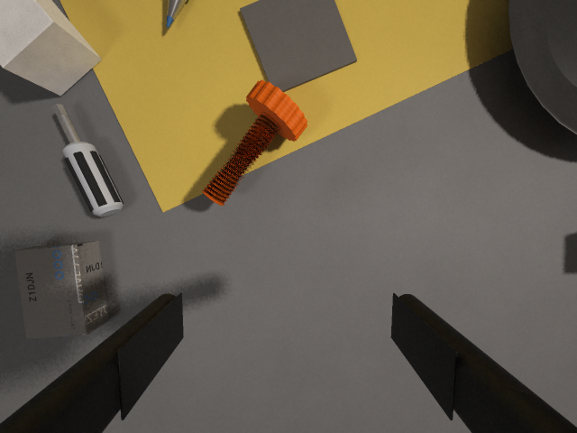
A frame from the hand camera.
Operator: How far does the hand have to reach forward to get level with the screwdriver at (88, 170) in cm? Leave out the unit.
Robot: 9.9
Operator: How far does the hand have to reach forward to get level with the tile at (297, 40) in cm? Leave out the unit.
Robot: 12.1
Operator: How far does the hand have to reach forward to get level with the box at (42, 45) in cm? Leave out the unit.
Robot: 8.7
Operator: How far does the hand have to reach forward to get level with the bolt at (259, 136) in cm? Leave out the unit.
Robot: 8.9
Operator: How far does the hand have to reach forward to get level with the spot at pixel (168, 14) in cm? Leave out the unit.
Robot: 11.4
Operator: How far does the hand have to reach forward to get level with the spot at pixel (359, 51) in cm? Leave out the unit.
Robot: 12.3
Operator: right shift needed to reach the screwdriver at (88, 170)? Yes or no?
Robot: no
